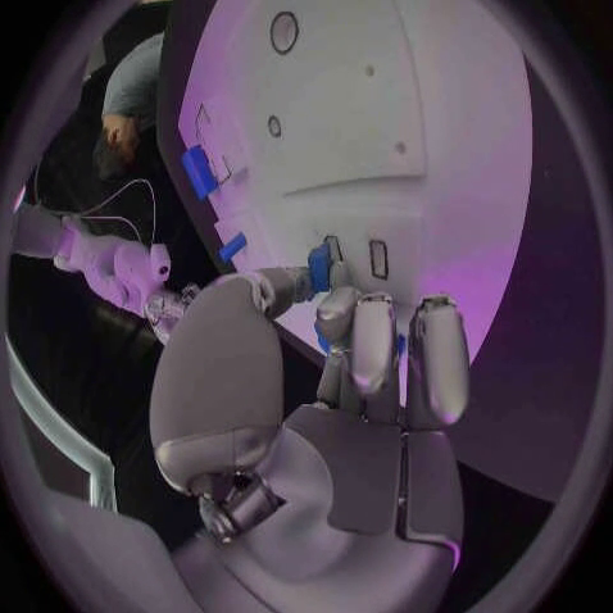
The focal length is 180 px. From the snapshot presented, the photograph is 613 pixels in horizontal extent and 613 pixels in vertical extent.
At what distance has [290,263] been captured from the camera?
191mm

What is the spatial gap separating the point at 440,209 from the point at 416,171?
0.02 metres

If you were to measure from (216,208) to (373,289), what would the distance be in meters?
0.28

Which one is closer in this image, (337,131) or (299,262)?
(337,131)

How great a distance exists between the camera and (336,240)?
4.81 inches

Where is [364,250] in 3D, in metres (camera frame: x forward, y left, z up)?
(0.110, -0.039, 0.030)

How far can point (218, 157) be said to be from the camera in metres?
0.14

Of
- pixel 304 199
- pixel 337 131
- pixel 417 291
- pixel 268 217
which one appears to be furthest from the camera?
pixel 268 217

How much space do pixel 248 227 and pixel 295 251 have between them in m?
0.09

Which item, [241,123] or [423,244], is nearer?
[423,244]

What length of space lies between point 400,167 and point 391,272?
0.05m

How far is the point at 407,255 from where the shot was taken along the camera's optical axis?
90mm

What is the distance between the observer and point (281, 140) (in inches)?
3.88

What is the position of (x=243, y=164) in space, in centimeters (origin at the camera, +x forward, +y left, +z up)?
(14.4, 6.3, 11.2)

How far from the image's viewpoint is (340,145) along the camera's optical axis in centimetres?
7.7

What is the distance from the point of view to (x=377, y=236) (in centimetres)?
9.7

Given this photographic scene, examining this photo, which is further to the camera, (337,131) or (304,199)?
(304,199)

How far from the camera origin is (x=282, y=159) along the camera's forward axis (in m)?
0.11

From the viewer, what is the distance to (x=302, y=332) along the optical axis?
0.32 m

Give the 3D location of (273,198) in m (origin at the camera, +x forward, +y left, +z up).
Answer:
(0.151, 0.031, 0.081)

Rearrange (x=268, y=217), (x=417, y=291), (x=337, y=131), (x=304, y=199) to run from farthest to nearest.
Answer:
1. (x=268, y=217)
2. (x=304, y=199)
3. (x=417, y=291)
4. (x=337, y=131)

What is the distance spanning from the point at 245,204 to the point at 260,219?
0.03 meters
